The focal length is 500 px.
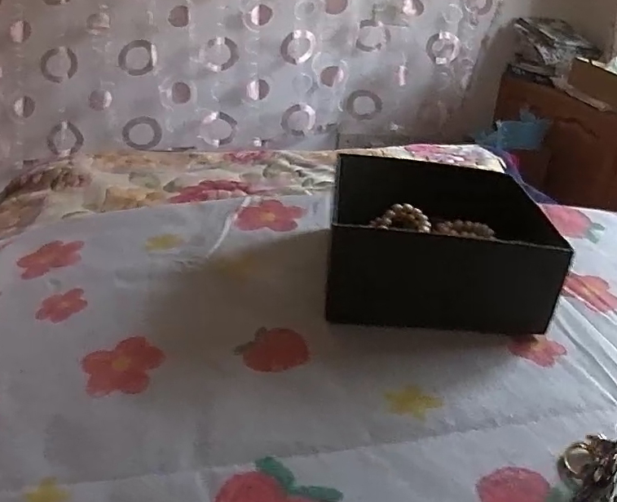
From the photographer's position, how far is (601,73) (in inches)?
63.92

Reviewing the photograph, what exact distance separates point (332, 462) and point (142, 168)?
47.61 inches

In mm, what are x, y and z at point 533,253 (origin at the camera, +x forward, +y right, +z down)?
(236, 112, -2)

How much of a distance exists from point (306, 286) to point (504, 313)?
11.6 centimetres

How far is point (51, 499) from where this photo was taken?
163 millimetres

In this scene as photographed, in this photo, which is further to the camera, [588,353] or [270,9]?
[270,9]

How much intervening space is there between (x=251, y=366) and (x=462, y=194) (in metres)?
0.20

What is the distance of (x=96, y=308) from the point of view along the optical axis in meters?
0.28

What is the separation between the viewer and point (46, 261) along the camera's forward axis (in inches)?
13.19

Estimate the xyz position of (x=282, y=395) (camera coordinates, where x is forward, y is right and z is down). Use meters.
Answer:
(0.217, -0.012, 0.064)

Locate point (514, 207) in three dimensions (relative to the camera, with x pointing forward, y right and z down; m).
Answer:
(0.326, 0.139, -0.035)

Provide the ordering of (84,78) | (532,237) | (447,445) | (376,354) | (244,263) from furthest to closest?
(84,78), (244,263), (532,237), (376,354), (447,445)

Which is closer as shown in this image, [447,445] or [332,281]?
[447,445]

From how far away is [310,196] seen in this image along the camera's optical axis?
16.86 inches

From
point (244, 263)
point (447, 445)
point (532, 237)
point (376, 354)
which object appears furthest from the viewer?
point (244, 263)

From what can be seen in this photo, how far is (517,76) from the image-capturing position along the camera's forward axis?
2094 millimetres

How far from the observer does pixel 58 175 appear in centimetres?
116.3

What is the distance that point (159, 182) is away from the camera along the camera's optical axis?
1209mm

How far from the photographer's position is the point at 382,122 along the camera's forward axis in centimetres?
218.0

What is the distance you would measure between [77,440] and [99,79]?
1.98m

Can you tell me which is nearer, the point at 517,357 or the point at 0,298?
the point at 517,357

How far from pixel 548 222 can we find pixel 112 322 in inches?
10.01

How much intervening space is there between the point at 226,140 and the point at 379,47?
2.429 ft
